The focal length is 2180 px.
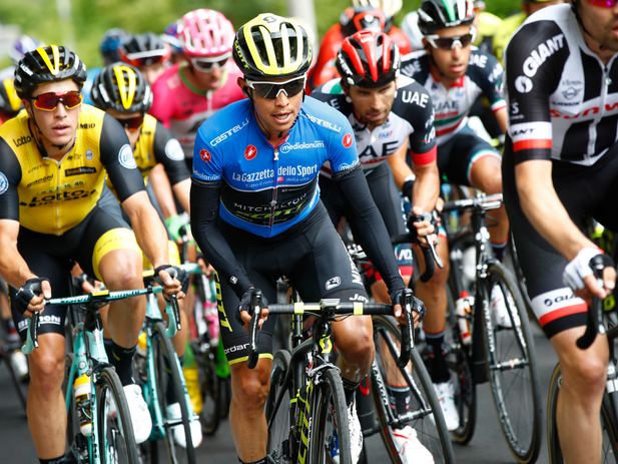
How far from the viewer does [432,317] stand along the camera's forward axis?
528 inches

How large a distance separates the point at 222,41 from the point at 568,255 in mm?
9892

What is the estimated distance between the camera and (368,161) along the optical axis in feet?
43.2

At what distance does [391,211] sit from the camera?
13.3 meters

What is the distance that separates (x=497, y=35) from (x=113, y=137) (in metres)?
9.64

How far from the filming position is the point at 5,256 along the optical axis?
36.7ft

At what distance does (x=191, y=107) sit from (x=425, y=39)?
3.65 metres

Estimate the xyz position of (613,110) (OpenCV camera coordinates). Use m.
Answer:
(1.26, -0.50, 8.98)

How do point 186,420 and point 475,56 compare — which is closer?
point 186,420

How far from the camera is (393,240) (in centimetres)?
1174

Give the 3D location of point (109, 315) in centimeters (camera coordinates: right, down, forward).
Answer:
(-112, 47, 1221)

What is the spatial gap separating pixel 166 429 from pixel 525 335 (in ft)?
7.58

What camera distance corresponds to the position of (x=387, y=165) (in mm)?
13635

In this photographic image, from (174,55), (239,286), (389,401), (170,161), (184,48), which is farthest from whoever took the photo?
(174,55)

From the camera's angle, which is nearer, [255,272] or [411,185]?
[255,272]

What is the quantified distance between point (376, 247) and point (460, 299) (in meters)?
4.18

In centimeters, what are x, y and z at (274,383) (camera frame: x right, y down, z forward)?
(-17, 78, 1116)

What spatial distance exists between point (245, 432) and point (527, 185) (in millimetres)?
2748

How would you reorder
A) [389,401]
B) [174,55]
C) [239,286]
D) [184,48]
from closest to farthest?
[239,286] → [389,401] → [184,48] → [174,55]

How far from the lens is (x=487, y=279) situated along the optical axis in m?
12.7

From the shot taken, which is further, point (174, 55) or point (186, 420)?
point (174, 55)

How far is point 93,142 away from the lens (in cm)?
1198

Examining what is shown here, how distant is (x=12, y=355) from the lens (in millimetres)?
18224
